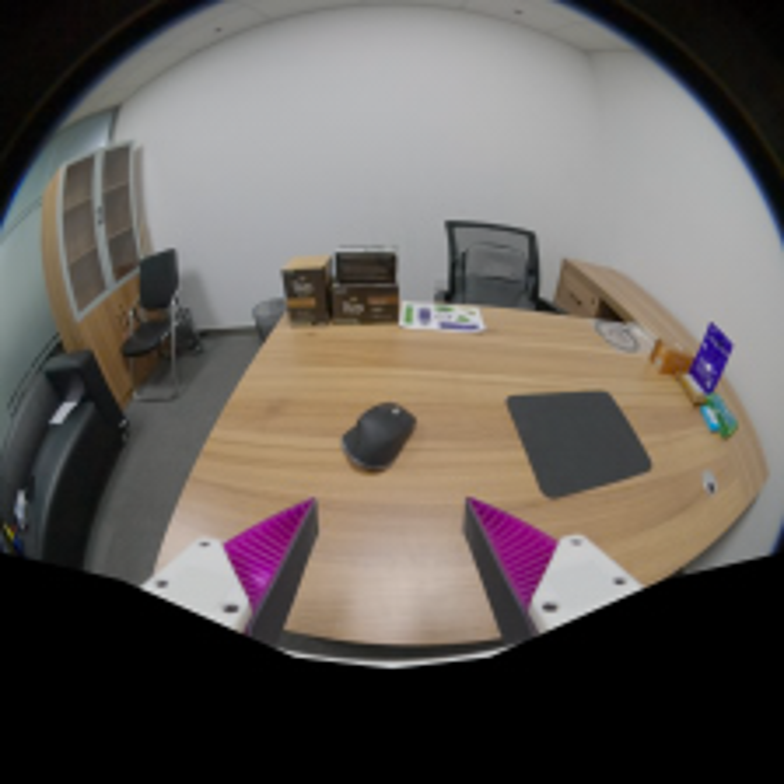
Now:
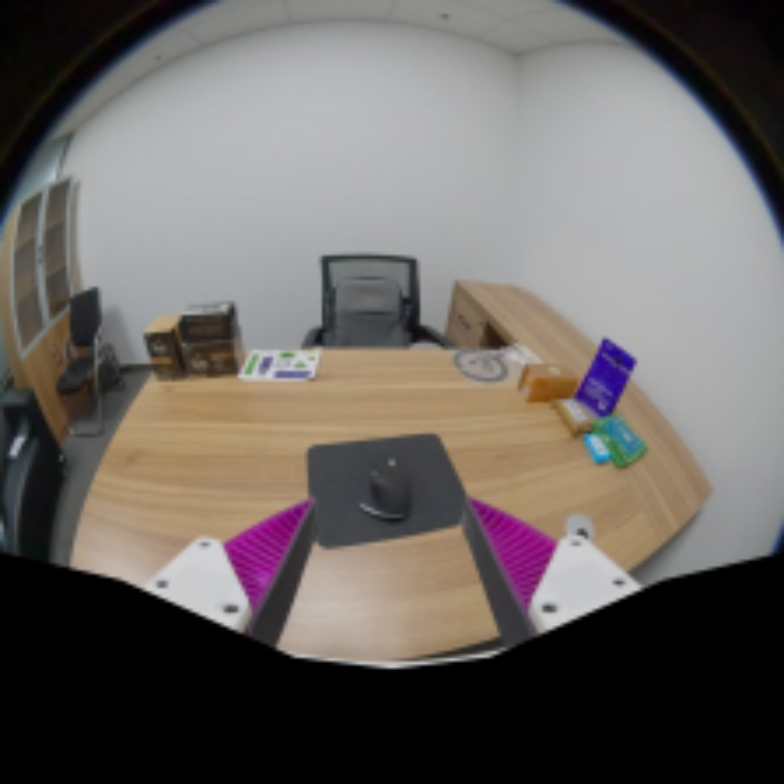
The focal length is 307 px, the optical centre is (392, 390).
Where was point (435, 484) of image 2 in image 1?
[620, 436]
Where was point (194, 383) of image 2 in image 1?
[343, 329]
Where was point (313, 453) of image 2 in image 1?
[512, 402]
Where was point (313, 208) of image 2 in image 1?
[419, 176]
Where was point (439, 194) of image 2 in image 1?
[540, 173]
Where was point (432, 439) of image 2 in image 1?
[605, 396]
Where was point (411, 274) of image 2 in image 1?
[530, 247]
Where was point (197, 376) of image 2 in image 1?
[347, 322]
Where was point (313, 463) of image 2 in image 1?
[515, 413]
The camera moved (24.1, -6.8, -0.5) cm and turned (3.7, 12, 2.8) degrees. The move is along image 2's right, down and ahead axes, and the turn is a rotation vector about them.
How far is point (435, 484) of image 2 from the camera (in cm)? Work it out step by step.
Match in image 1: (620, 436)
Lens distortion: too large to triangulate
Depth by eye ≈ 50.5 cm
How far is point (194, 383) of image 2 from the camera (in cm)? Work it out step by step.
Match in image 1: (343, 329)
Lens distortion: too large to triangulate
Depth by eye ≈ 65.2 cm
